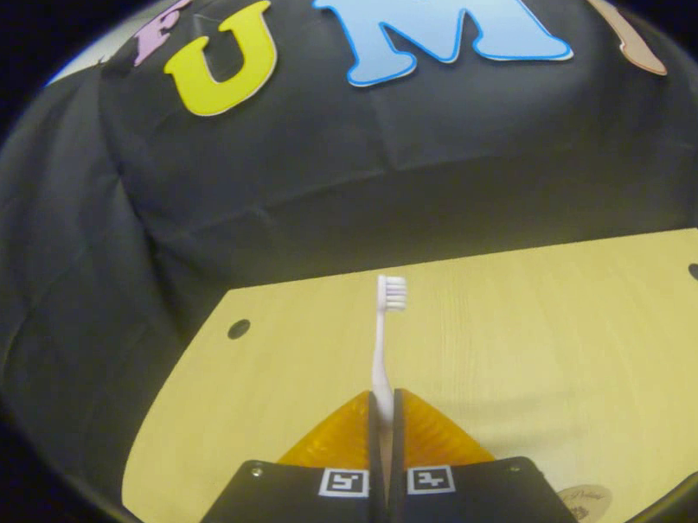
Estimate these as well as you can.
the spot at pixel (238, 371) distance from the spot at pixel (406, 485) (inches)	17.3
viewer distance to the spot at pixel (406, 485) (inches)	2.2
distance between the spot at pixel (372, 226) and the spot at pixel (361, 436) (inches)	17.3
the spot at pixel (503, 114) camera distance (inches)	12.1
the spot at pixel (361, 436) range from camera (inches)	3.6
